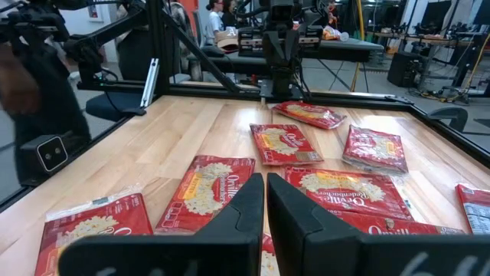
Does the direction the gripper faces take it within 5 centimetres of the red popcorn bag seen at x=285, y=146? (yes/no)
No.
With 50 centimetres more along my pointing direction, would I still be short of the red popcorn bag seen at x=285, y=146? (yes/no)
No.
